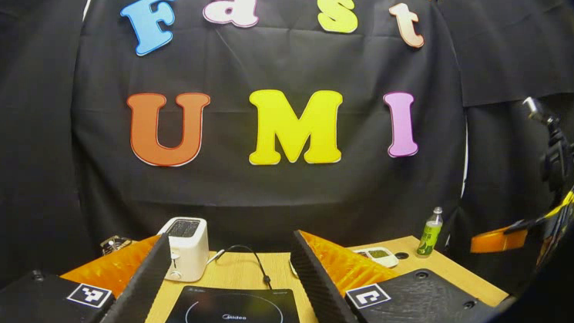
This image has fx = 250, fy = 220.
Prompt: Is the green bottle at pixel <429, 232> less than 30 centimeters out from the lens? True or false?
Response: False

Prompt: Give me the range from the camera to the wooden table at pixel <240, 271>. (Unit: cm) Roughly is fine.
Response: 70 centimeters

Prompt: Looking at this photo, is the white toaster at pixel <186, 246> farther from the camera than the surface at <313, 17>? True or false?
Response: False

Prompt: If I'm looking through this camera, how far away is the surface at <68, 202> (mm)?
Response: 683 millimeters

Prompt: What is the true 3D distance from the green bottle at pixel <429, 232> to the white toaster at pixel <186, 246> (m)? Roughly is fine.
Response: 0.81 meters

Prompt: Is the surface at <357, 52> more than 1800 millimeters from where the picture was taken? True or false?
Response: False

